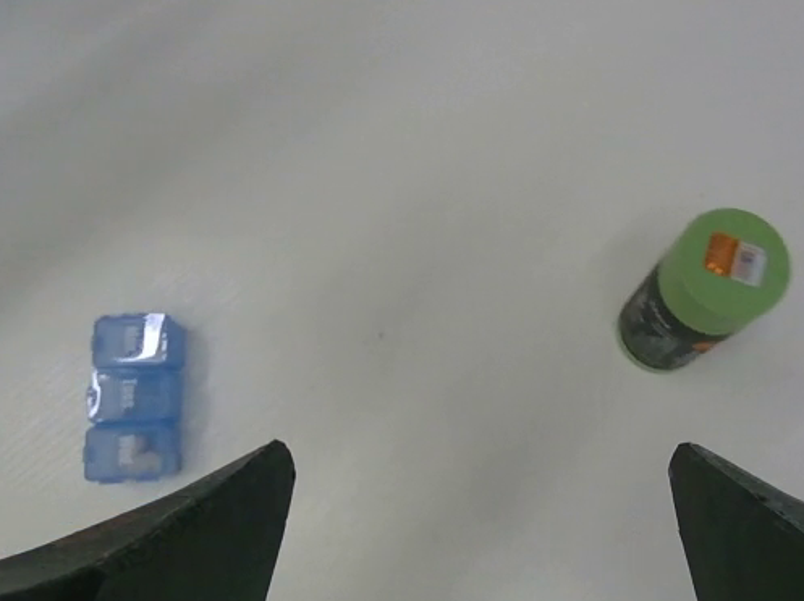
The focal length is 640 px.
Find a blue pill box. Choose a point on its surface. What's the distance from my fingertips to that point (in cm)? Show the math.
Where the fingertips would meet: at (482, 458), depth ~ 14.9 cm
Blue pill box: at (136, 341), depth ~ 32.1 cm
Ahead = object depth - fingertip depth = 32.1 - 14.9 = 17.2 cm
Right of the fingertips ~ -18.1 cm
Down from the fingertips ~ -3.6 cm
Total distance = sqrt(ahead**2 + right**2 + down**2) = sqrt(17.2**2 + (-18.1)**2 + (-3.6)**2) = 25.2 cm
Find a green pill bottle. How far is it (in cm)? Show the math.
Pixel: (722, 273)
Edges: (666, 255), (740, 330)
Size in the image = sqrt((740 - 666)**2 + (330 - 255)**2) = 105 px
Actual size ~ 4.4 cm
Depth = focal length * actual size / size in the image = 640 * 4.4 / 105 = 26.8 cm
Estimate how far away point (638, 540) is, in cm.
33.9
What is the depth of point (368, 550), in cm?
33.0
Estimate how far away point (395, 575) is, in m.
0.33
